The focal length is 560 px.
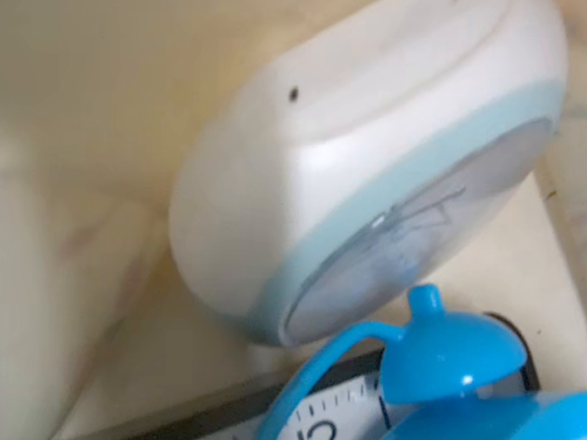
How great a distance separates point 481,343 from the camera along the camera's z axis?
121 mm

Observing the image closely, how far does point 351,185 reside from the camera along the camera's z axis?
0.288ft

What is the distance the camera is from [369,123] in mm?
86

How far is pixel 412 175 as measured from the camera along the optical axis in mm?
90

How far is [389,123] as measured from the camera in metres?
0.087

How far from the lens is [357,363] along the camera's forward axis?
0.133 m

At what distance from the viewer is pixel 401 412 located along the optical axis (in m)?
0.132

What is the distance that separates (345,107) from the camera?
0.283 feet
